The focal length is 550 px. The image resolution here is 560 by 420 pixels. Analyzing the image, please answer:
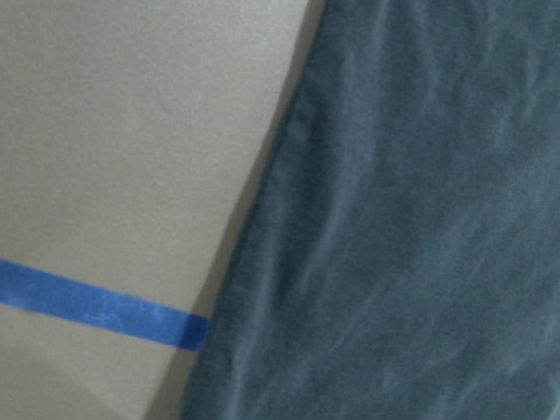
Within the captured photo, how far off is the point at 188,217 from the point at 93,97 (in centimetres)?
4.0

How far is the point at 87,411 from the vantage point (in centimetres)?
14.2

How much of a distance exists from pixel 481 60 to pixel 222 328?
0.411ft

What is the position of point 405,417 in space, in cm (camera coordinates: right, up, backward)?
(4.5, -7.5, -20.0)

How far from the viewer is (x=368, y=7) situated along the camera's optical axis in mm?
163

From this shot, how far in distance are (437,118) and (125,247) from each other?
110 millimetres

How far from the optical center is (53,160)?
0.129 metres

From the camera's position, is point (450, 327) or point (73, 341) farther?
point (450, 327)

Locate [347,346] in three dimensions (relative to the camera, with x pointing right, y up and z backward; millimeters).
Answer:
(22, -45, -181)

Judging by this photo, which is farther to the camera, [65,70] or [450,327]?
[450,327]

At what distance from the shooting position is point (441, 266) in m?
0.196

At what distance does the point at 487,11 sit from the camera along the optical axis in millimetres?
188

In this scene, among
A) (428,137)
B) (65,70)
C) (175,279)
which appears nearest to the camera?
(65,70)

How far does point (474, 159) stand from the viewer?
0.641ft

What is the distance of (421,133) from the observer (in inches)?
7.17

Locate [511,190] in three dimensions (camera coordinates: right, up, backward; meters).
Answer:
(0.086, 0.007, -0.207)

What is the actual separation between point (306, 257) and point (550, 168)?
4.47 inches

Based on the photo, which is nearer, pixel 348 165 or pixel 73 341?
pixel 73 341

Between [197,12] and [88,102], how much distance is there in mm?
37

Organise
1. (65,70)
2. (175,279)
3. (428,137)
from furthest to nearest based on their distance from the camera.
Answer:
(428,137)
(175,279)
(65,70)

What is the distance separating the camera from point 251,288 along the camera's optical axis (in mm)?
159

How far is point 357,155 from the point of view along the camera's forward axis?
0.170m

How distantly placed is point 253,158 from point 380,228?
0.051m
